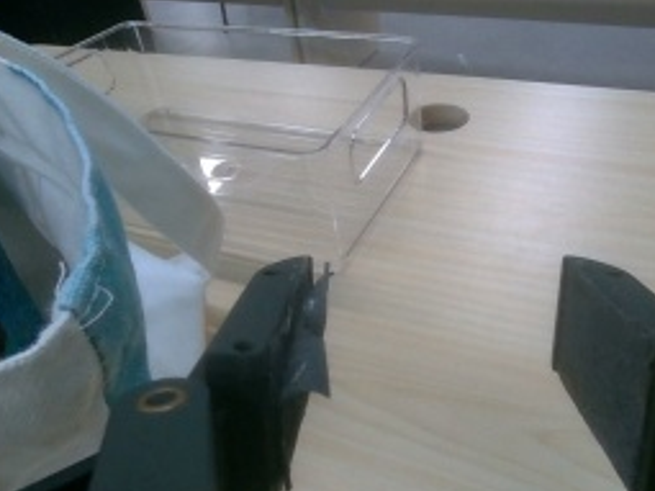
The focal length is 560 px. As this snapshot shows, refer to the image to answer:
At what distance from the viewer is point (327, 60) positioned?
0.467 metres

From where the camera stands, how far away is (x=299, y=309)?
9.1 centimetres

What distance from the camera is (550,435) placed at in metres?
0.223

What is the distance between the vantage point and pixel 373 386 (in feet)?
0.843

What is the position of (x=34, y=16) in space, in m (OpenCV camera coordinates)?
(-0.721, -0.567, 1.476)

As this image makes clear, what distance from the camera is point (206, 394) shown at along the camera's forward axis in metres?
0.068

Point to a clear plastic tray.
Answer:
(265, 116)

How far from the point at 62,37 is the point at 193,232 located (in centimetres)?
154.3

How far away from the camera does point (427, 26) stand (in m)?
2.385

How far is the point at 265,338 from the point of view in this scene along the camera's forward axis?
7.6cm

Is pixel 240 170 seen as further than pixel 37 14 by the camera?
No

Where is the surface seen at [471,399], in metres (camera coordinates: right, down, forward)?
(0.064, 0.069, 0.243)

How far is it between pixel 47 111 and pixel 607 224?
0.959ft

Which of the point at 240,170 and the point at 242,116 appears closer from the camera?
the point at 240,170

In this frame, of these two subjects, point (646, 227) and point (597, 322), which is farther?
point (646, 227)

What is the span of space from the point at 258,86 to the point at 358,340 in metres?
0.329

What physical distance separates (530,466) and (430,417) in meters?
0.046

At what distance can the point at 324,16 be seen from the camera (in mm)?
1752
